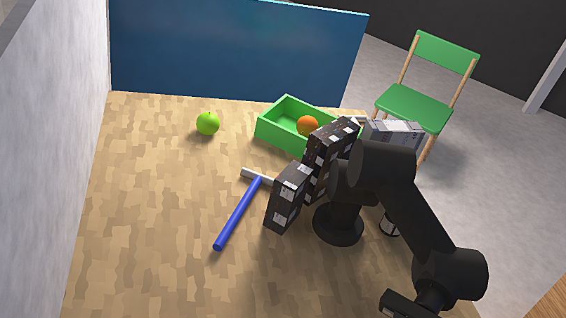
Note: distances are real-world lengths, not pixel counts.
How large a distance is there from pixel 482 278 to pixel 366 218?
429mm

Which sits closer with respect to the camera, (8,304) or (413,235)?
(8,304)

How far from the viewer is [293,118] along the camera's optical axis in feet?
5.208

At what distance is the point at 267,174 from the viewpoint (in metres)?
1.327

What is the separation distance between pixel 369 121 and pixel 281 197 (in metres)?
0.356

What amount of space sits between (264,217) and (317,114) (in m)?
0.519

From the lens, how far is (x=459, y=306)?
3.581ft

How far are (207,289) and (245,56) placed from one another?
1049 mm

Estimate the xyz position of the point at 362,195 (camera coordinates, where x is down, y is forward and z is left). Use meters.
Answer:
(0.086, 1.052, -0.188)

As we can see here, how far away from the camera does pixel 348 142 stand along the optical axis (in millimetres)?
1212

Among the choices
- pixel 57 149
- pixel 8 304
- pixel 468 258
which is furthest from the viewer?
pixel 468 258

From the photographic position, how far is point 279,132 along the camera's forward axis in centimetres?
140.6

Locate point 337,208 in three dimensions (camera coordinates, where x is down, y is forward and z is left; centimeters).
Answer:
(12.3, 112.6, -13.7)

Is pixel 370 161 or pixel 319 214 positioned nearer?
pixel 370 161

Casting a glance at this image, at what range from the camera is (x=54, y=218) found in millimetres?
791

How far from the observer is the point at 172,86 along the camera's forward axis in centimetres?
180.4

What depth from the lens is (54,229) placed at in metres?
0.795

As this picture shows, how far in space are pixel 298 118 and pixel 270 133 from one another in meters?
0.192

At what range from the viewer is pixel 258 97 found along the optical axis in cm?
191.1

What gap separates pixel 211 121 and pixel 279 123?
270 mm

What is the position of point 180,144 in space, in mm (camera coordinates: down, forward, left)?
(-45, 1353, 308)

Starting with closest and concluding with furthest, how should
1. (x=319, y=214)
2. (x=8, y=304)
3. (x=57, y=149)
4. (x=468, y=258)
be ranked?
(x=8, y=304) < (x=57, y=149) < (x=468, y=258) < (x=319, y=214)

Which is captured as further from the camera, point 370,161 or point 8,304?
point 370,161
